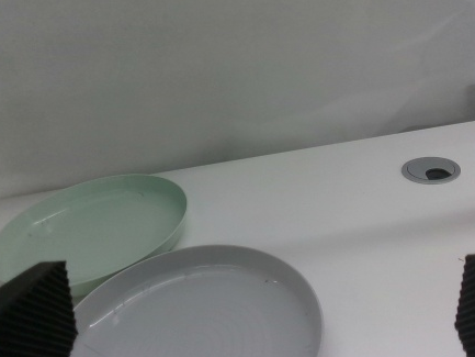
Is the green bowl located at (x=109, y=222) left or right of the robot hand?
left
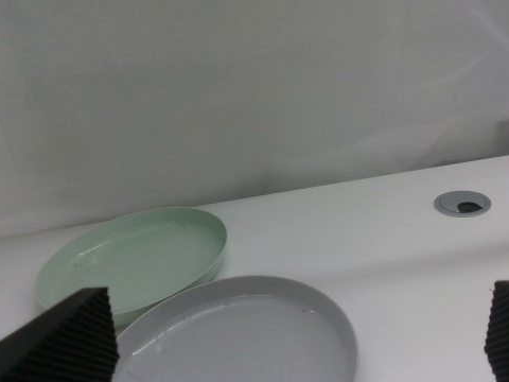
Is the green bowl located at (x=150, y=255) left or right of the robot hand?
left
